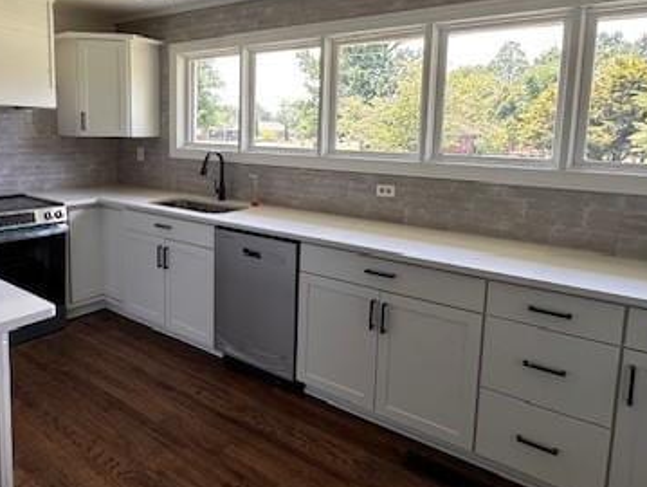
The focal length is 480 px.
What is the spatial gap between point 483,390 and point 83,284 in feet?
8.85

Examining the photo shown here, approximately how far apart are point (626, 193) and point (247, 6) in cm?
256

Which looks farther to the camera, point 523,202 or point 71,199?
point 71,199

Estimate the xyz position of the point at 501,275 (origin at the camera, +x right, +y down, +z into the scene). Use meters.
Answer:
(0.69, 0.10, 2.05)

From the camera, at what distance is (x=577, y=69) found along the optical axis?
237cm

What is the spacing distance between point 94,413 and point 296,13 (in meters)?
2.67

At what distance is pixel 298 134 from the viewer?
3.30 metres

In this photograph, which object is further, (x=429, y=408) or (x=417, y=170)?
(x=417, y=170)

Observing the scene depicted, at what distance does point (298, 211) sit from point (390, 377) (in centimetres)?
126

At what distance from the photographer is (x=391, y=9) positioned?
273 cm

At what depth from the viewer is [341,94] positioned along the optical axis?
307 cm

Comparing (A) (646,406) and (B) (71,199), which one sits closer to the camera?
(A) (646,406)

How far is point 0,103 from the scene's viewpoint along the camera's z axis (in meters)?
2.77

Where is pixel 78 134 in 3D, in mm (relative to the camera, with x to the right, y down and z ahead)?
(-1938, -865, 3461)

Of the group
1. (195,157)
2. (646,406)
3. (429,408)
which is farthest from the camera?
(195,157)

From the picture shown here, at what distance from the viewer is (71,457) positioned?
2.09m

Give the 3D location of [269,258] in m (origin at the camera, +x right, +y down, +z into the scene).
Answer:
(-0.31, 0.07, 2.64)

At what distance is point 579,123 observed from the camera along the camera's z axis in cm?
242

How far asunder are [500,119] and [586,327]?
1.18 meters

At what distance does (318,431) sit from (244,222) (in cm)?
115

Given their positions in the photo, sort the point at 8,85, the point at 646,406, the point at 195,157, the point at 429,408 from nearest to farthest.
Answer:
the point at 646,406 < the point at 429,408 < the point at 8,85 < the point at 195,157

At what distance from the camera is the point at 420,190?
284 cm

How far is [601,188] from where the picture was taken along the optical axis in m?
2.39
